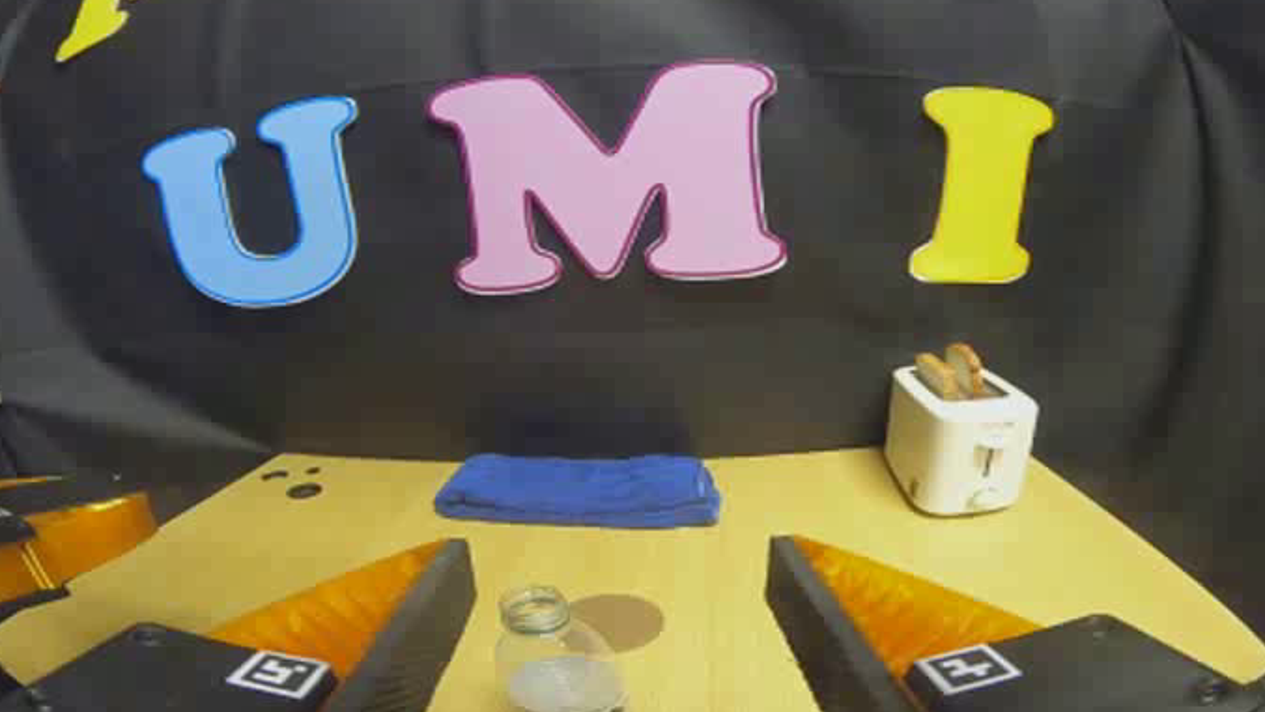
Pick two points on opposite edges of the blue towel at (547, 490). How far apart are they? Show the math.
True span ≈ 35.5 cm
Endpoints: (441, 490), (716, 492)
Apparent span = sqrt((716 - 441)^2 + (492 - 490)^2) = 275 px
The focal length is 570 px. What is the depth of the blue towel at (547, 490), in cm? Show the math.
Depth = focal length * true span / apparent span = 570 * 35.5 / 275 = 73.6 cm
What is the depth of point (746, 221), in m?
0.59
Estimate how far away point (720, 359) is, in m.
0.68
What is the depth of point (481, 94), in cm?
51.6
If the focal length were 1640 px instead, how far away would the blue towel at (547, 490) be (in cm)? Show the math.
Depth = focal length * true span / apparent span = 1640 * 35.5 / 275 = 211.7 cm
